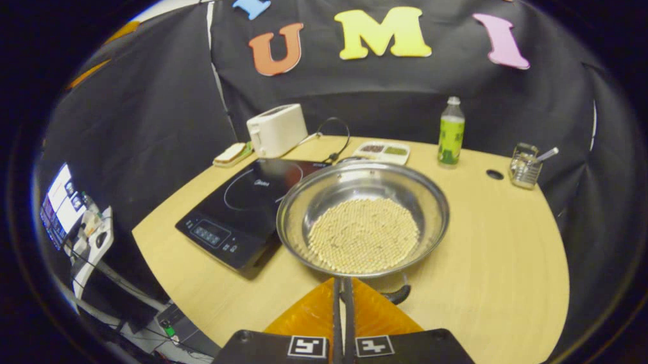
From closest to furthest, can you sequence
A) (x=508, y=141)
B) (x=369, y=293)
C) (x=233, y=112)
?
(x=369, y=293) < (x=508, y=141) < (x=233, y=112)

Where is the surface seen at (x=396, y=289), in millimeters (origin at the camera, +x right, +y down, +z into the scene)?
(99, 167, 232)

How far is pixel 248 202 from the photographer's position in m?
0.401

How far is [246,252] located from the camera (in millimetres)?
288

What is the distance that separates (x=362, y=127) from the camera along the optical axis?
838 millimetres

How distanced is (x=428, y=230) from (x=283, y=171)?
357 millimetres

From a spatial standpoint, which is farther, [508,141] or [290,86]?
[290,86]

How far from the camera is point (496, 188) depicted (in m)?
0.366

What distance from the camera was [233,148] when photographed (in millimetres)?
774

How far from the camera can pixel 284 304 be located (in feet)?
0.799

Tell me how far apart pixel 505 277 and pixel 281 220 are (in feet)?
1.231

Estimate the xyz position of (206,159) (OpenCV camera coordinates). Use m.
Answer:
(-0.642, -0.154, 0.983)

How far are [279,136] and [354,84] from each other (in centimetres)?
39.0

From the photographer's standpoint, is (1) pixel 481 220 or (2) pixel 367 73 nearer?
(1) pixel 481 220

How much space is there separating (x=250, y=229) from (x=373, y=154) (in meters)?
0.416

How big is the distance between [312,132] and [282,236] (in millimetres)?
769

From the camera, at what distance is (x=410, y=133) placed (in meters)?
0.748

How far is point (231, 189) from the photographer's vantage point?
1.504 ft

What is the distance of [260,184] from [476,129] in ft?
2.513

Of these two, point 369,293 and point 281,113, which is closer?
point 369,293

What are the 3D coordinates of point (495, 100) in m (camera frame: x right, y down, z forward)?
(0.599, -0.358, 0.487)

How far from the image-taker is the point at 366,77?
27.83 inches

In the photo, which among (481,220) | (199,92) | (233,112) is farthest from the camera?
(233,112)
